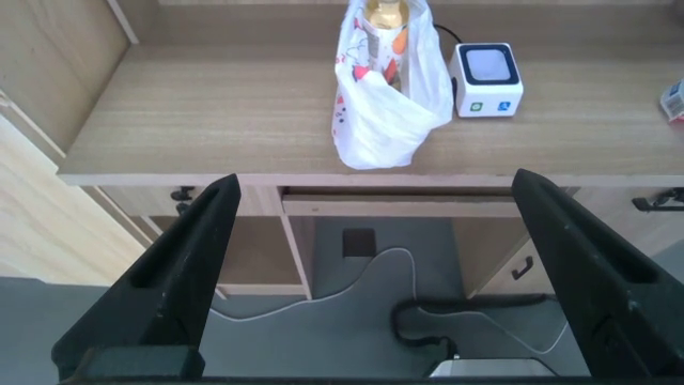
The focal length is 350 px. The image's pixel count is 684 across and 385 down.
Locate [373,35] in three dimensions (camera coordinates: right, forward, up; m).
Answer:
(0.042, 0.460, 0.216)

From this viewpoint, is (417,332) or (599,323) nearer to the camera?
(599,323)

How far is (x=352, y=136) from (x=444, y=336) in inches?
29.36

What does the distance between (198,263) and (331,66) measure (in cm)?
53.8

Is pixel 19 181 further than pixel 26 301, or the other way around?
pixel 26 301

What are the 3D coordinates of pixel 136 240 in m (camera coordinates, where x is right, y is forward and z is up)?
(-0.406, 0.694, -0.079)

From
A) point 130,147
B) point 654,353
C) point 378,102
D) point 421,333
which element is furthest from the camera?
point 421,333

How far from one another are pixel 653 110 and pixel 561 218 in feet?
1.98

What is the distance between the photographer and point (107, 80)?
22.45 inches

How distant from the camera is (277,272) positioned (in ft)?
3.07

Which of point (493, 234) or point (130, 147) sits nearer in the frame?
point (130, 147)

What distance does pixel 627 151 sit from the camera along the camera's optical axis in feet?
1.58

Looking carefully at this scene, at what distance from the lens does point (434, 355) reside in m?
0.92

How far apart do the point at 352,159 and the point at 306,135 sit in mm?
110

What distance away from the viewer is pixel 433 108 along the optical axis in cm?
42.6

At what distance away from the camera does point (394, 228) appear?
1119 millimetres

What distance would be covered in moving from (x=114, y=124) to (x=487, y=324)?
0.97 metres

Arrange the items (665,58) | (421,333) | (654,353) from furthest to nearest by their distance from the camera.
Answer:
1. (421,333)
2. (665,58)
3. (654,353)

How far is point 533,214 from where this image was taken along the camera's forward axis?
117 millimetres

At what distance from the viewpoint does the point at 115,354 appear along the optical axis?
6.5 centimetres

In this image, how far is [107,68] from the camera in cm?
56.8

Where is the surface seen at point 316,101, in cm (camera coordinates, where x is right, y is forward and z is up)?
(-3.7, 53.1, 14.9)

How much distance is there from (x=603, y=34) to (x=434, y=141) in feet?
1.45
